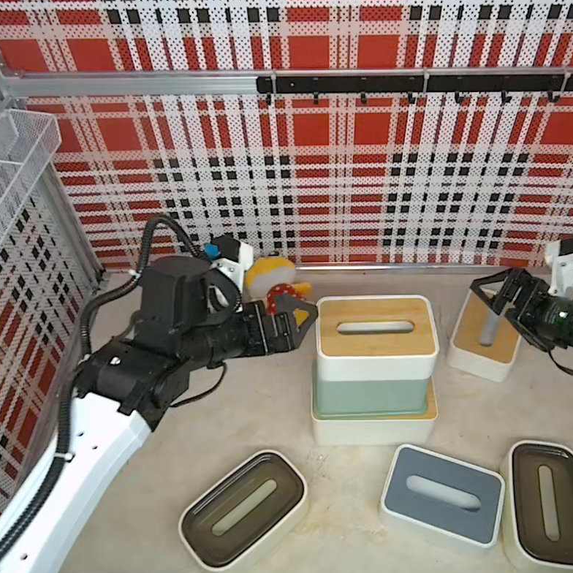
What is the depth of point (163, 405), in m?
0.51
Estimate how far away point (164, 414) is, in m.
0.53
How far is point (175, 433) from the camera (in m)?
0.97
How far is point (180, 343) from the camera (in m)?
0.53
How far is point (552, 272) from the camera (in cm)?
71.3
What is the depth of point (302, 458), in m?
0.95
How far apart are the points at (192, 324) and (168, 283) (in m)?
0.06
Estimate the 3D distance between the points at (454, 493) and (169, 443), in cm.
50.7
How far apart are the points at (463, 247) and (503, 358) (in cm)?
35.2
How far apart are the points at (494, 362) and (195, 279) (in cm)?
66.1
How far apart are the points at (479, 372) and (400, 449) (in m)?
0.25
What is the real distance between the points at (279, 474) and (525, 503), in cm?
38.4
